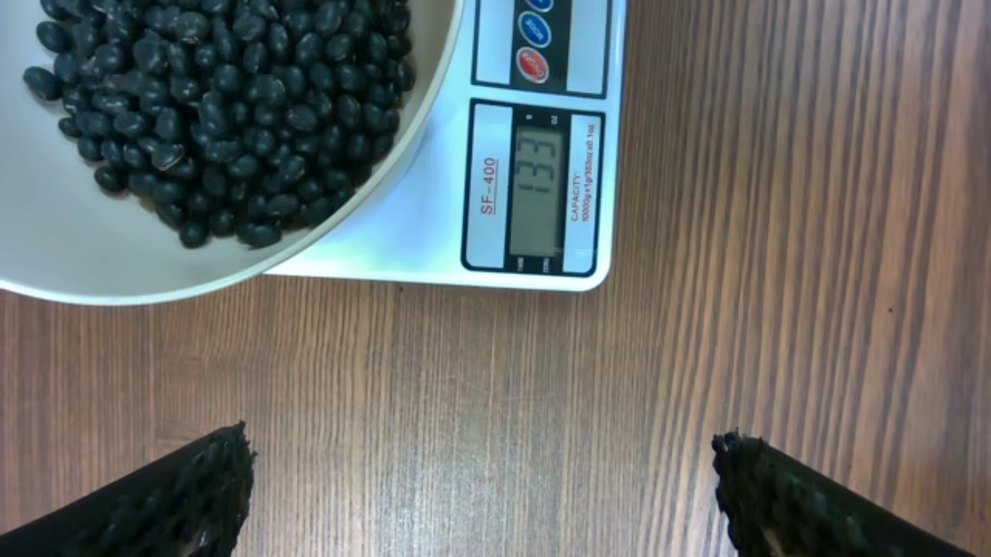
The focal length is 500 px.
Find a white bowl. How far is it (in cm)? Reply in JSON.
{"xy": [90, 252], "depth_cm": 14.4}
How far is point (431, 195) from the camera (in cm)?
19.7
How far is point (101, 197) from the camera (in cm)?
16.8
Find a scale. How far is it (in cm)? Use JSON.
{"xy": [493, 217], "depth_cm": 20.0}
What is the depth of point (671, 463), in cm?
22.6
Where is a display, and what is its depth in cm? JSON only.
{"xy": [534, 232], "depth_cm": 20.3}
